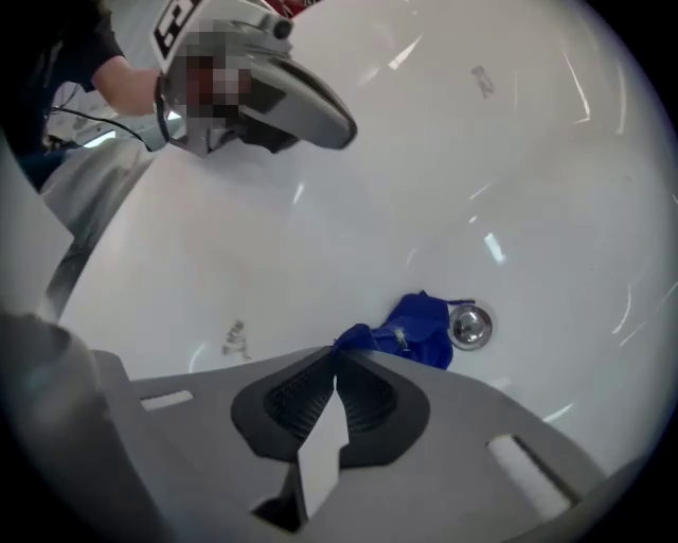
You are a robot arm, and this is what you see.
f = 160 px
Q1. What depth does the camera see the spot at 474,351 at, in centimeters? Answer in JSON.
A1. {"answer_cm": 17.2}

Q2. checking depth order, the drain near 470,325 or the spot at 255,133 nearer the camera? Answer in JSON.
A2. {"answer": "spot at 255,133"}

Q3. What's the depth to the spot at 396,365, in centimeters? Answer in JSON.
A3. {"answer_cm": 7.3}

